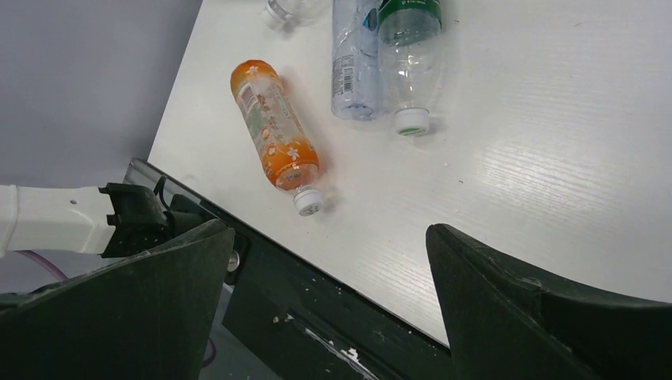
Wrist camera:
[request] Compute the norm of the vector from the black mounting rail at <316, 309> to the orange bottle at <273, 142>. Measure in m. Leave out the unit.
[reply] 0.194
[request] what's the real distance the spot at pixel <586, 66> to the spot at pixel <261, 224>
Measure in m. Leave out the unit.
[reply] 0.384
[request] I'd like the distance from the camera to the spot at pixel <199, 350>. Measure in m. Leave out the unit.
[reply] 0.117
